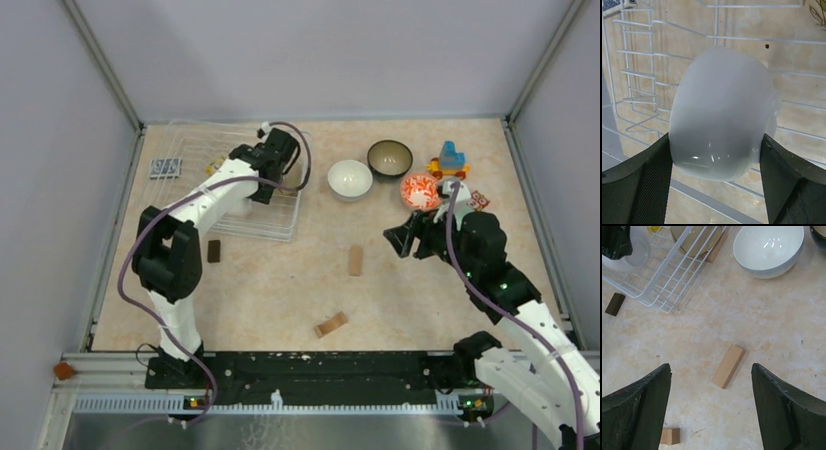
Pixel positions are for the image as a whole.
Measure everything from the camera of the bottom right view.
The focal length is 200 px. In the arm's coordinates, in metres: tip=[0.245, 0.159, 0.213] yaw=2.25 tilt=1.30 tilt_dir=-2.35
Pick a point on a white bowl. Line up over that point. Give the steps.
White bowl: at (636, 249)
Spot straight below the gripper: (760, 399)
Offset right in the picture ≈ -0.183 m
Offset up in the picture ≈ 0.262 m
Picture right, in the arm's axes = (cos(yaw), sin(yaw)) = (cos(2.25), sin(2.25)) = (-0.628, 0.778)
Picture up, in the arm's axes = (-sin(yaw), cos(yaw)) = (-0.778, -0.628)
Move = offset right * picture right + offset up * picture up = -0.183 * (-0.628, 0.778) + 0.262 * (-0.778, -0.628) = (-0.089, -0.307) m
Goal = tip + move = (0.245, 0.159) + (-0.089, -0.307) = (0.156, -0.148) m
Distance to move = sqrt((-0.089)^2 + (-0.307)^2) = 0.320 m
Lined up before moving (within 0.02 m)? 0.320 >= 0.02, so no
